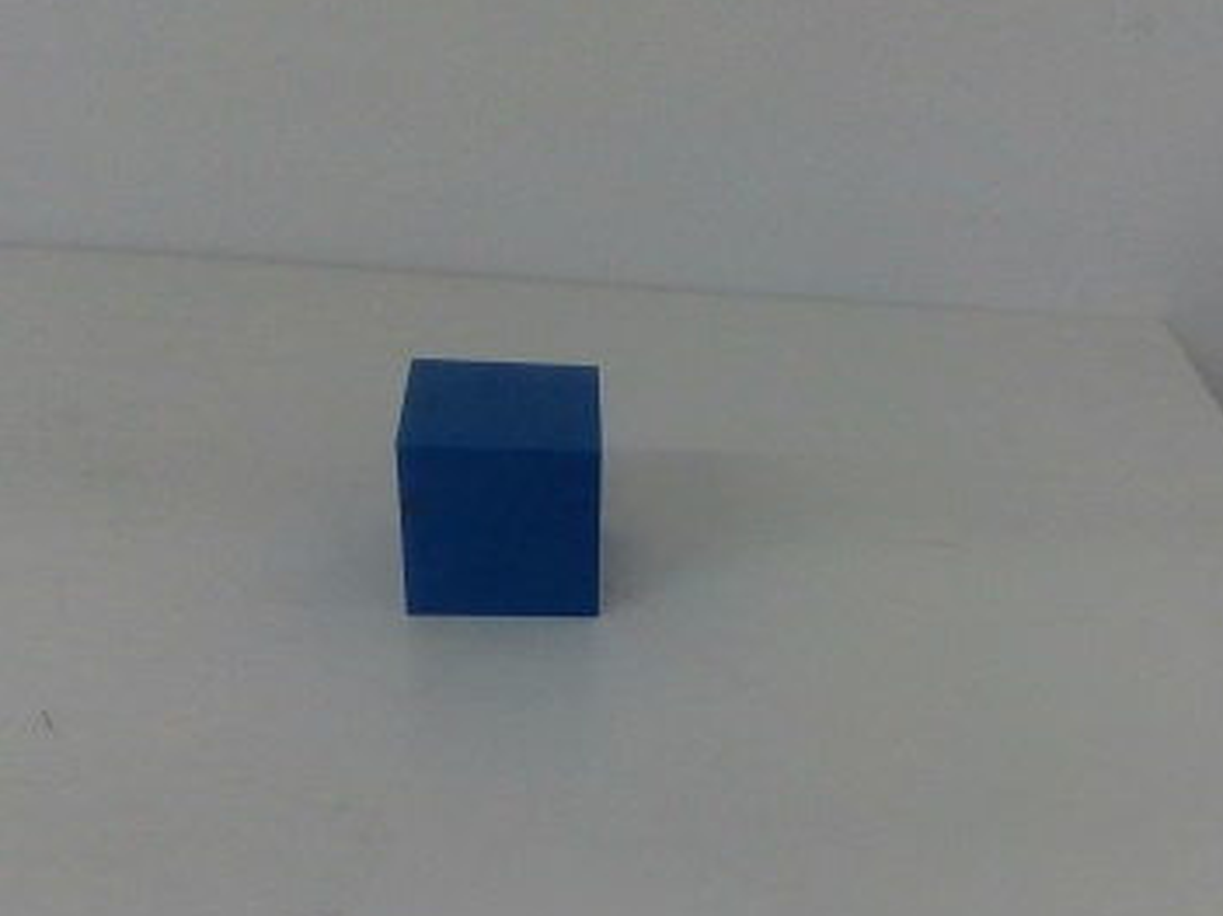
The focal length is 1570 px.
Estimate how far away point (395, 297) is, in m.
0.623
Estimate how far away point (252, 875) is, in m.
0.333
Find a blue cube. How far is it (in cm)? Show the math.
Position in the image: (506, 485)
Endpoints: (398, 487), (601, 487)
Size in the image = 601 - 398 = 203 px
True size: about 5.2 cm
Distance from the camera = focal length * true size / size in the image = 1570 * 5.2 / 203 = 40.2 cm
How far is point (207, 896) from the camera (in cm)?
32.6
